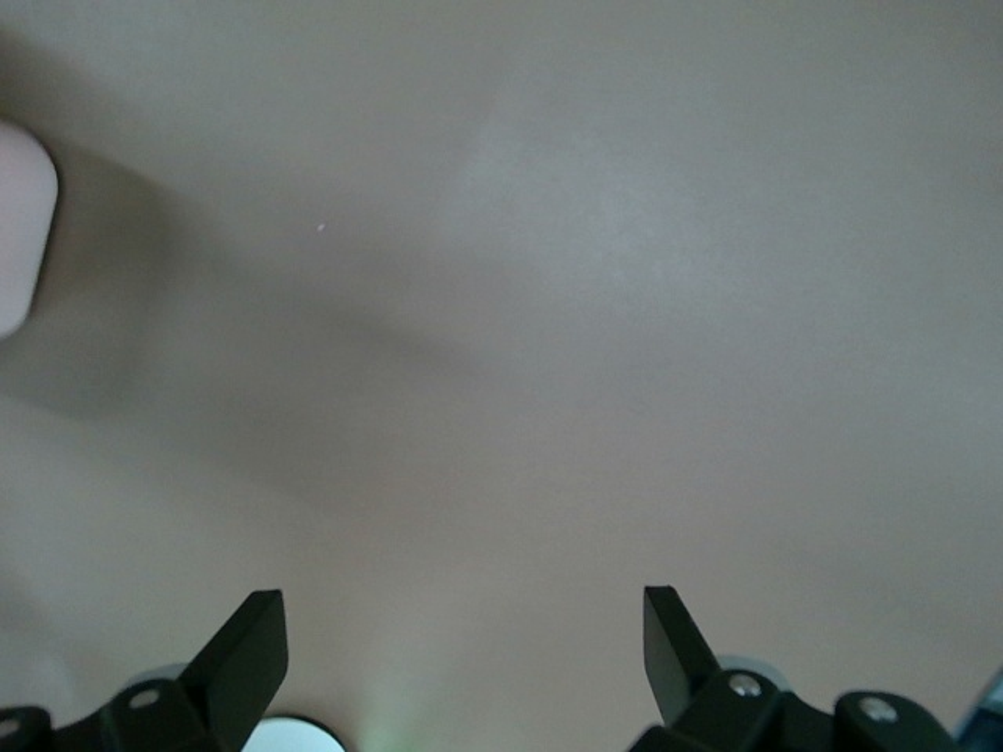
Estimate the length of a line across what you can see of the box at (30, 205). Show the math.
Actual span: about 16.0 cm
Opposite edges: (30, 133), (30, 310)
Apparent span = 310 - 133 = 177 px
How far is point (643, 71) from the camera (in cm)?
51.0
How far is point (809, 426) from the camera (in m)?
0.593
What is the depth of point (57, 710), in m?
0.683
